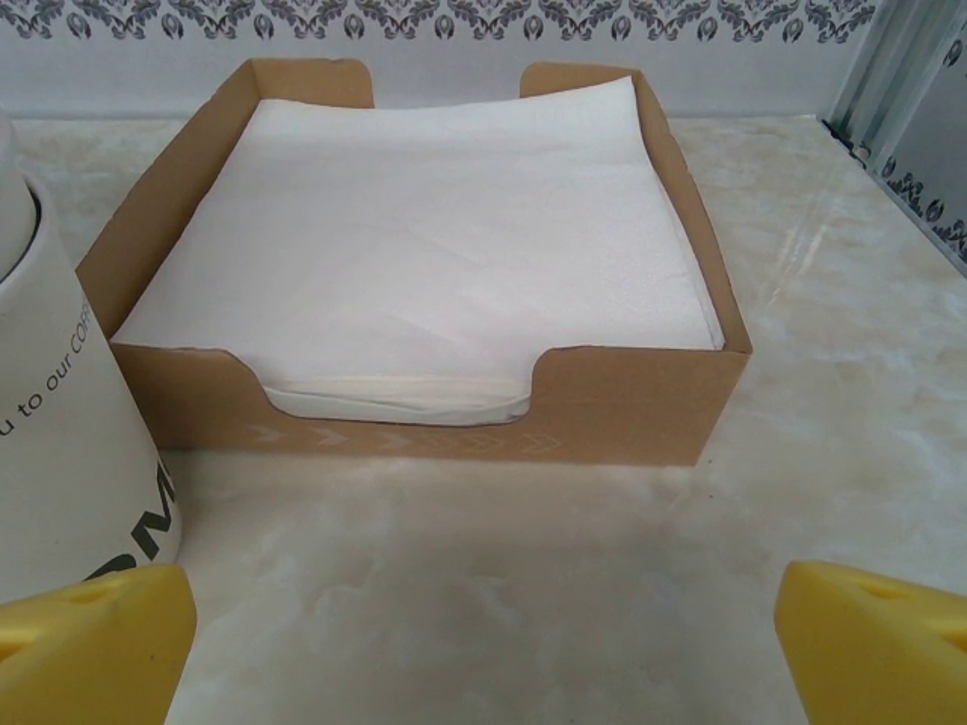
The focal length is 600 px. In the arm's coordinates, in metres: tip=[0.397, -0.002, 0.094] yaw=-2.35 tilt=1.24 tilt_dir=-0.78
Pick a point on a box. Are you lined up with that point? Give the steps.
Box: pixel (603, 401)
Going straight down, the gripper lands: below the picture
Offset right in the picture ≈ 0.037 m
Offset up in the picture ≈ 0.081 m
Picture right, in the arm's axes = (cos(yaw), sin(yaw)) = (cos(-2.35), sin(-2.35)) = (-0.703, -0.711)
Picture up, in the arm's axes = (-sin(yaw), cos(yaw)) = (0.711, -0.703)
Move = offset right · picture right + offset up · picture up = 0.037 · (-0.703, -0.711) + 0.081 · (0.711, -0.703) = (0.032, -0.083) m
Target = tip + move = (0.397, -0.002) + (0.032, -0.083) = (0.429, -0.085) m
Length of the move = √(0.032² + (-0.083)²) = 0.089 m
Lined up (within 0.02 m)? 0.089 ≥ 0.02, so no
